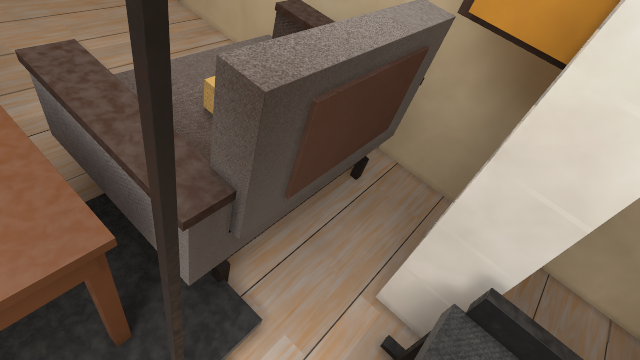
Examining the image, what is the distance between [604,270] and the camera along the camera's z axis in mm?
2161

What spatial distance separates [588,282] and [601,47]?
1946 mm

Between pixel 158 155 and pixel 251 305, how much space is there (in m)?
1.409

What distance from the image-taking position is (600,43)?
0.889 metres

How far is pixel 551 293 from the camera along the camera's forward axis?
228.9 centimetres

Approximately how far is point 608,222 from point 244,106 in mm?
2164

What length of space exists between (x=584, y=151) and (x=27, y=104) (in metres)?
2.857

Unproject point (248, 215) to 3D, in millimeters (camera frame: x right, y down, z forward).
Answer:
(-257, 128, 1290)

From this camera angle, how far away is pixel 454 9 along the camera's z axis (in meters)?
2.038

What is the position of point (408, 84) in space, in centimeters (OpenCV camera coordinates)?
(42.4, -45.7, 171.7)

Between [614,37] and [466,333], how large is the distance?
3.304ft

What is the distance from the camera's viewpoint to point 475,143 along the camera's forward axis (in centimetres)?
231.4

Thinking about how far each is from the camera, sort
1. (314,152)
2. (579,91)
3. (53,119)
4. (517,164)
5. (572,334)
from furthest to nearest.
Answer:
1. (572,334)
2. (53,119)
3. (314,152)
4. (517,164)
5. (579,91)

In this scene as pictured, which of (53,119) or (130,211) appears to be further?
(53,119)

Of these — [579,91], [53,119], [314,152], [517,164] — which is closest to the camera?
[579,91]

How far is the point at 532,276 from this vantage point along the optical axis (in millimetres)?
2345

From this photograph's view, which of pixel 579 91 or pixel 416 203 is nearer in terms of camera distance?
pixel 579 91

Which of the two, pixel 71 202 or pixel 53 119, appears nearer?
pixel 71 202

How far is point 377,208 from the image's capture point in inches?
94.32

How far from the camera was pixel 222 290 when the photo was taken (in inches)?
66.40

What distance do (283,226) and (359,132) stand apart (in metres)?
0.799

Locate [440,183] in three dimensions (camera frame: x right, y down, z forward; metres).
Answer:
(0.879, 0.026, 2.616)

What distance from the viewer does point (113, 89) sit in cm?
138.6
